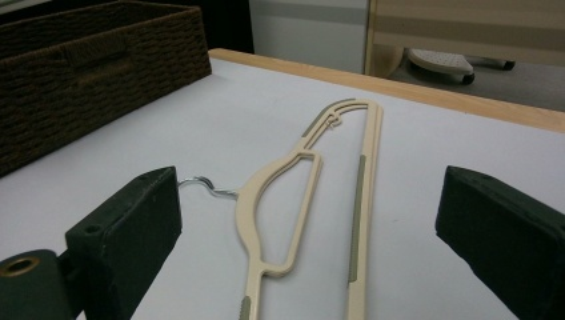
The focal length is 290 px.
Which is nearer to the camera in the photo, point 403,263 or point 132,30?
point 403,263

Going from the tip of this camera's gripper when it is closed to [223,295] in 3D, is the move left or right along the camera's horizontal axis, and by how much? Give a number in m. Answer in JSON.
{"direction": "left", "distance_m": 0.053}

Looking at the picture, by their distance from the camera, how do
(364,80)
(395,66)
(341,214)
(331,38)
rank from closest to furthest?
(341,214) < (364,80) < (331,38) < (395,66)

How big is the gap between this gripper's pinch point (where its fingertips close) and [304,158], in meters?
0.226

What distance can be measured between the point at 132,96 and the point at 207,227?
297mm

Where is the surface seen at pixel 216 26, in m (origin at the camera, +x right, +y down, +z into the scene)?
(-0.308, -0.630, 1.359)

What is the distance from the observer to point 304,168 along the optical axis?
32.4 centimetres

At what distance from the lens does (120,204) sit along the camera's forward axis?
0.070 meters

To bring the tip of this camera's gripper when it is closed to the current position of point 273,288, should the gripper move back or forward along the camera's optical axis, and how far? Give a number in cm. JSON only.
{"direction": "forward", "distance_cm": 10.7}

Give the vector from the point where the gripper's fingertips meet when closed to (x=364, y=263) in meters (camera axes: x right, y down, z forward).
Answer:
(0.055, 0.073, 0.110)

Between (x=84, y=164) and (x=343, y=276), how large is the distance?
1.131 ft

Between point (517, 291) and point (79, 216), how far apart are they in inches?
13.87

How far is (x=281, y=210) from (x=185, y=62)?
1.181ft

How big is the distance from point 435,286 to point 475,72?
6.473 ft

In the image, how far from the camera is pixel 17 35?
52.7 cm

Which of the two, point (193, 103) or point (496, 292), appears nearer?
point (496, 292)

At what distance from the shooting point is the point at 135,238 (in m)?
0.070

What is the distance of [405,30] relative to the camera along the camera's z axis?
1.330m

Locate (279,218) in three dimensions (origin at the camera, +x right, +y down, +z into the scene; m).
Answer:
(-0.003, 0.055, 0.272)

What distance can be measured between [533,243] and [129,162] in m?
0.389

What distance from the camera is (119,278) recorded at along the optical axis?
64 mm

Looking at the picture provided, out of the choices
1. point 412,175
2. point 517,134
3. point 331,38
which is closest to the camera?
point 412,175

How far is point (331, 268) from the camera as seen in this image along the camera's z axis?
0.227 meters

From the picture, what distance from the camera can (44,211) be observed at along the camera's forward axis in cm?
30.8

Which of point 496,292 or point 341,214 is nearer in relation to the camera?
point 496,292

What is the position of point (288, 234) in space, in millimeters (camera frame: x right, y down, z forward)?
(6, 66, 257)

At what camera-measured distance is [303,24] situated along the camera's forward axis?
154.8 cm
